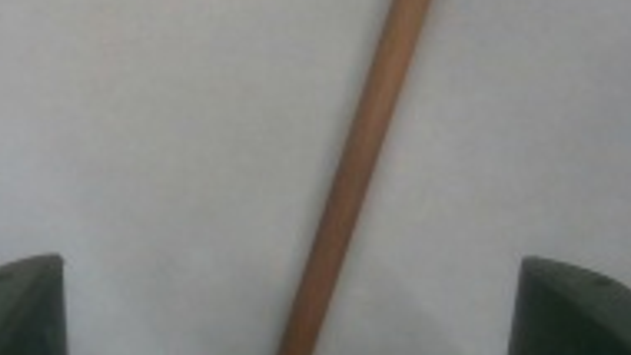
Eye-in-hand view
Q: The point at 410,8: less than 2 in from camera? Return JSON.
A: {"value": false}
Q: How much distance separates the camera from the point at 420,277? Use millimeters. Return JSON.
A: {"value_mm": 136}
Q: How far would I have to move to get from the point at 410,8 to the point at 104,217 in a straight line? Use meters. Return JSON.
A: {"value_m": 0.070}
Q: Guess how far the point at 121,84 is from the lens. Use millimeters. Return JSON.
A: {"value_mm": 137}
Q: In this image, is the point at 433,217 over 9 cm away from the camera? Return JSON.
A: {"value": true}
